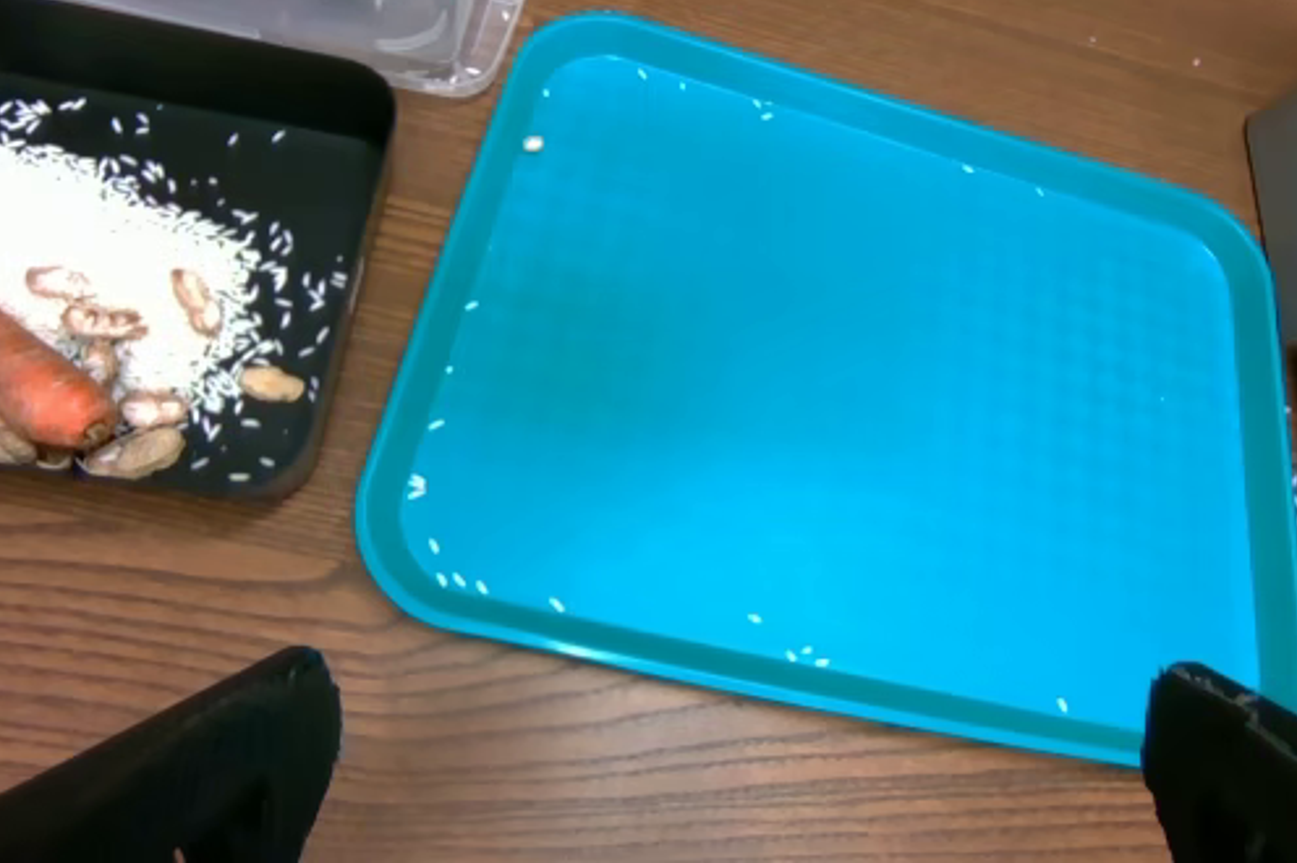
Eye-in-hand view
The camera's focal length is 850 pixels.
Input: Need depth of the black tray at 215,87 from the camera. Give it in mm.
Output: 356 millimeters
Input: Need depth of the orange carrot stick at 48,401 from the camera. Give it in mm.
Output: 280 millimeters
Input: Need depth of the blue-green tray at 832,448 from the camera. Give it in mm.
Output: 378 millimeters
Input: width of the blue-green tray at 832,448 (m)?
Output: 0.410 meters
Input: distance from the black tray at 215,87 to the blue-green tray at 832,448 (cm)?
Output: 30.5 centimeters
